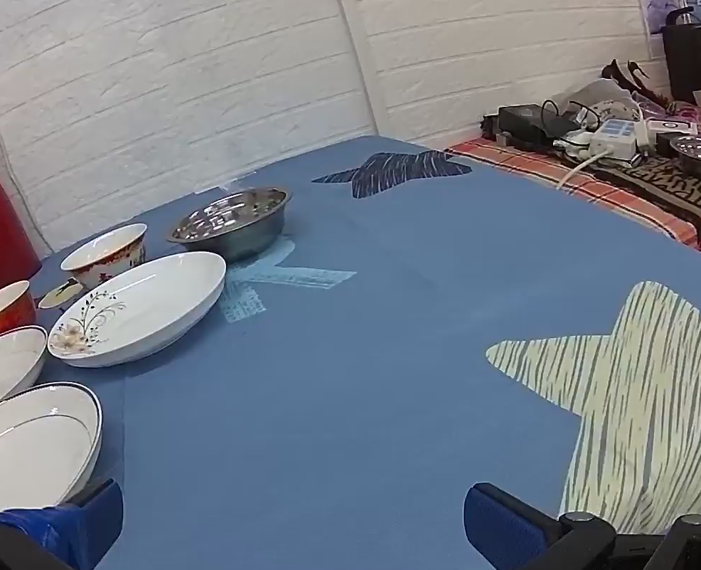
Comparing the surface at (x=459, y=392) and the surface at (x=404, y=337), the smaller distance from the camera belongs to the surface at (x=459, y=392).
The camera's distance to the surface at (x=3, y=262) comes out to 76.5 centimetres.
The surface at (x=626, y=245) has a depth from the camera of 40.2 centimetres.
